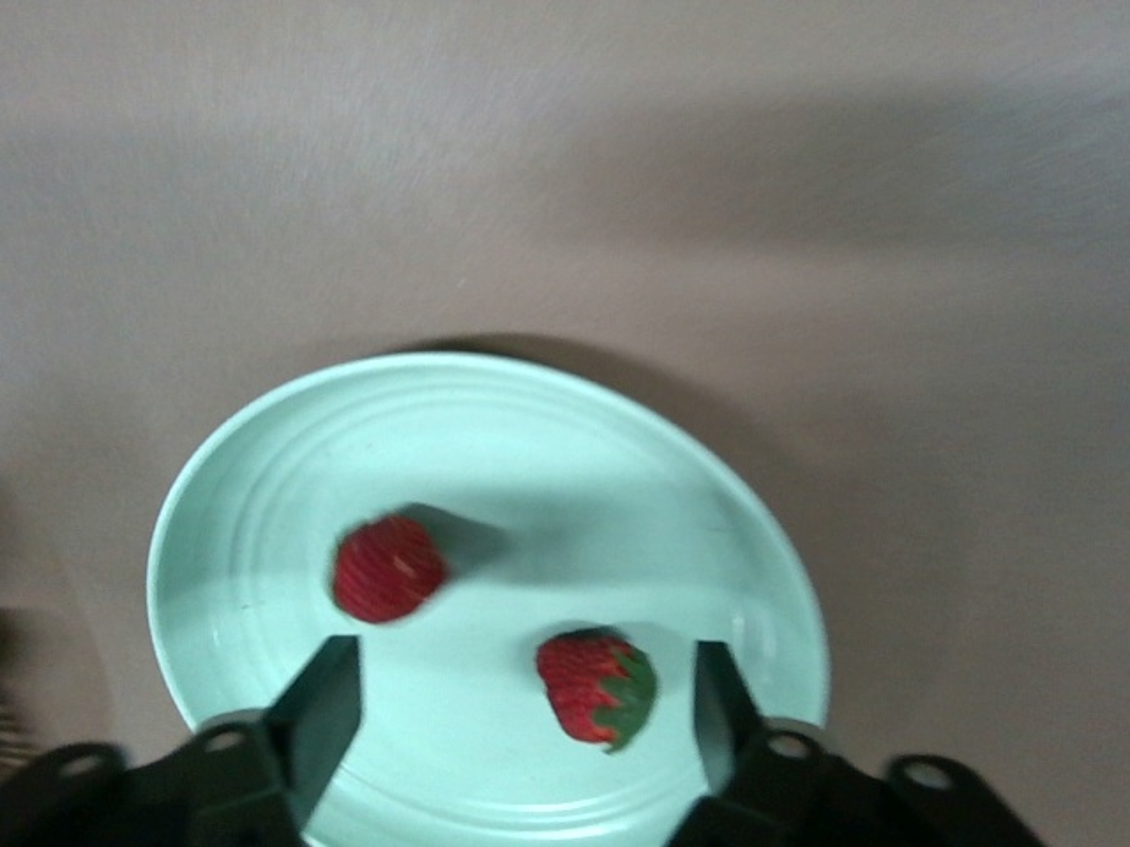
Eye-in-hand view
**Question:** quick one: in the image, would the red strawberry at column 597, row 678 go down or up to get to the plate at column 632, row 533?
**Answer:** Up.

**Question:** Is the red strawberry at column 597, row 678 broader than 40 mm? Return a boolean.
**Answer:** False

